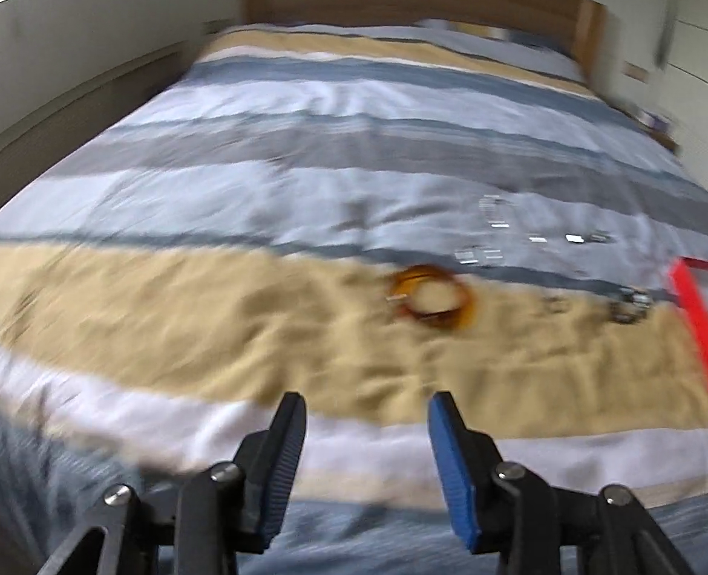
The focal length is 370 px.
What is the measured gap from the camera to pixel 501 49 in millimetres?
1310

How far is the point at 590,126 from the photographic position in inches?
32.88

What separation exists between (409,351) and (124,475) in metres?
0.257

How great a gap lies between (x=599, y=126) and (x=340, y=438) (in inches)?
44.56

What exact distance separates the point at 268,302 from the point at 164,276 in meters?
0.133

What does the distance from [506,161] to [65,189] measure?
31.79 inches

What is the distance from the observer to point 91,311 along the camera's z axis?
32.9cm

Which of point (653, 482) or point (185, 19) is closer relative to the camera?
point (653, 482)

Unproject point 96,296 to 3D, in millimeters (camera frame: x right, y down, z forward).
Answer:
(-289, 7, 345)

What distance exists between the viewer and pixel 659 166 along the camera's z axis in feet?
2.227

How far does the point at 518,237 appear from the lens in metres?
0.433

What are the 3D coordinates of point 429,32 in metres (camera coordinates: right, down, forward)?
(0.317, -1.128, 1.334)

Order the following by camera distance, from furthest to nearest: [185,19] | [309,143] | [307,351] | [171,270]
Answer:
1. [185,19]
2. [309,143]
3. [171,270]
4. [307,351]

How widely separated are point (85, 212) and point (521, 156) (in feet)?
2.459

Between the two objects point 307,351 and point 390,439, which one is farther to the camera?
point 307,351

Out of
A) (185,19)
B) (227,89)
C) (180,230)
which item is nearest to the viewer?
(180,230)

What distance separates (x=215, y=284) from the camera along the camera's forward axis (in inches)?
13.89

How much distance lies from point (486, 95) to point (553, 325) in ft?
2.777

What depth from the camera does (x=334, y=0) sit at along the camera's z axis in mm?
1458

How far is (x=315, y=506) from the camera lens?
0.679 ft

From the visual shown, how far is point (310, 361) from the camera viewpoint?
299mm

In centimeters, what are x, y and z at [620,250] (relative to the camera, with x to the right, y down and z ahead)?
(37.4, -5.8, 42.4)

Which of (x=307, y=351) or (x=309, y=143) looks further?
(x=309, y=143)
